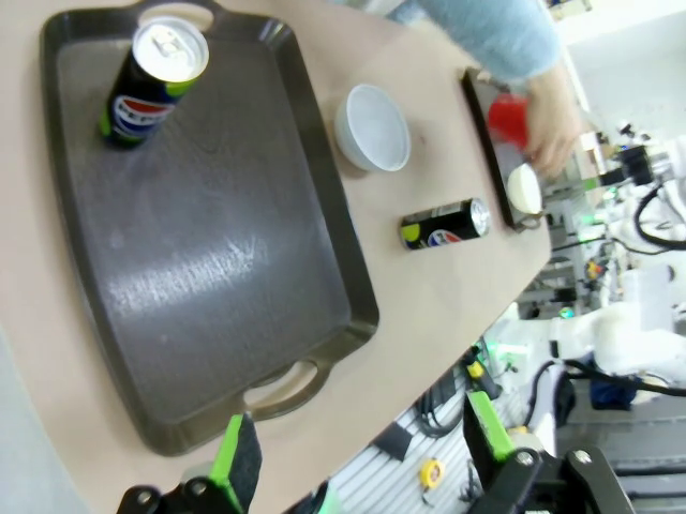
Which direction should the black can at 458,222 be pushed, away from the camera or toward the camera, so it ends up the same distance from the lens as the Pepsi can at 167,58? toward the camera
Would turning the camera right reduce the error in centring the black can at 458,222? yes
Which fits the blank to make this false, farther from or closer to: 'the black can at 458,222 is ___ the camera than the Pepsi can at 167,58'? closer to
